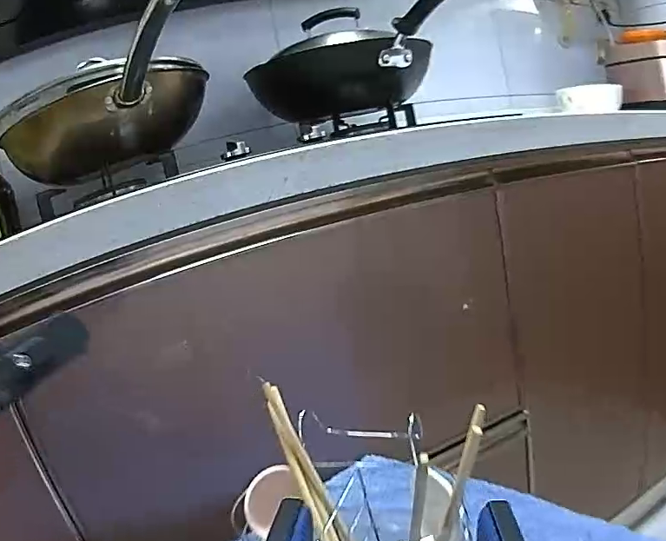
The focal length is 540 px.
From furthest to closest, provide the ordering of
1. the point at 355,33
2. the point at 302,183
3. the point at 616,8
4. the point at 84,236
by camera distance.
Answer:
the point at 616,8 > the point at 355,33 > the point at 302,183 > the point at 84,236

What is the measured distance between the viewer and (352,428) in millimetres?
572

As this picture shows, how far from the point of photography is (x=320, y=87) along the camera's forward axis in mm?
800

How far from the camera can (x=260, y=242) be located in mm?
516

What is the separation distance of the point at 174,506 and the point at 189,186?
317mm

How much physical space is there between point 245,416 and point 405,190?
0.29 m

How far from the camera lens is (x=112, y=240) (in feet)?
1.49

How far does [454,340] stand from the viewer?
24.27 inches

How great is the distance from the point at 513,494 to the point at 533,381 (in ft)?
0.84

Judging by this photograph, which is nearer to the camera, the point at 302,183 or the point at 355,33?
the point at 302,183

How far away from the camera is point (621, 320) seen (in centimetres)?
74.4

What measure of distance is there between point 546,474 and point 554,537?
0.38 m

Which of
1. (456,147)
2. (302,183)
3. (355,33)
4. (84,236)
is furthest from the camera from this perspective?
(355,33)

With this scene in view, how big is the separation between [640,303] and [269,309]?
60.3 centimetres

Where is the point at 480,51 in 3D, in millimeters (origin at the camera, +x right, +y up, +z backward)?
(356, 577, -1264)

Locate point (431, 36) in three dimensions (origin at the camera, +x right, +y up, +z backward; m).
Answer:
(0.219, 0.578, -1.206)

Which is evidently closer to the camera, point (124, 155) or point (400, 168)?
point (400, 168)

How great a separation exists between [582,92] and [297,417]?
3.614 feet

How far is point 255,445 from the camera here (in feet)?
1.73

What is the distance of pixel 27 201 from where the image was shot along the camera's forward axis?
0.87 m

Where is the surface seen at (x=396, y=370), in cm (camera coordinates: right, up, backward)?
(7.1, -11.1, -58.8)

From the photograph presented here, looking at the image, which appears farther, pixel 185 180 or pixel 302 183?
pixel 302 183

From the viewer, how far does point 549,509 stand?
1.357 feet
